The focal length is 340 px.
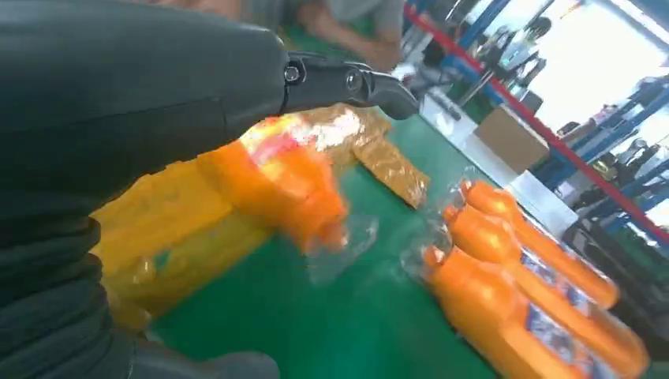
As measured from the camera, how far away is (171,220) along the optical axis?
22.1 centimetres

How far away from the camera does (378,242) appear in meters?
0.360

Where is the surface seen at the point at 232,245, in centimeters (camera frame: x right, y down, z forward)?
(-7.1, 3.7, 24.0)

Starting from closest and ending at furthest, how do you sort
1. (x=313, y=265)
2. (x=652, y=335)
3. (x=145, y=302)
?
(x=145, y=302)
(x=313, y=265)
(x=652, y=335)

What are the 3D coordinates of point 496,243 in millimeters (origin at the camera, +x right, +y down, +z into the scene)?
(196, 61, 407)

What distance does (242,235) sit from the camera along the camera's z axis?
0.251 metres

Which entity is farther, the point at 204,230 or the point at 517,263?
the point at 517,263

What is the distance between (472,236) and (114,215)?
1.223ft

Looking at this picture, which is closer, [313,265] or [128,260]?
[128,260]

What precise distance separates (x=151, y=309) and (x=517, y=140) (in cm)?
107.9

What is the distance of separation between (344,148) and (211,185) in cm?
22.7

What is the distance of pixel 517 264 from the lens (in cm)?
39.8

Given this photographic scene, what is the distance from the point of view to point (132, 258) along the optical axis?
191 millimetres

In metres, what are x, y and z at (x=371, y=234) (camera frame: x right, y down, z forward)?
(0.041, 0.044, 0.362)

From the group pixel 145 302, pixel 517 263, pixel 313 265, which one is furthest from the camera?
pixel 517 263

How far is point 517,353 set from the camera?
29.2cm

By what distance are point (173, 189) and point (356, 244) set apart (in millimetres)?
172

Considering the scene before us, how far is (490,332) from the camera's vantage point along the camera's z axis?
30.0 centimetres

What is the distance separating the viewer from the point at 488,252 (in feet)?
1.334

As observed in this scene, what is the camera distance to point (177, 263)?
20.5 cm

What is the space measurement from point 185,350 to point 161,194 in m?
0.103

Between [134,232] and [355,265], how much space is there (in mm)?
182
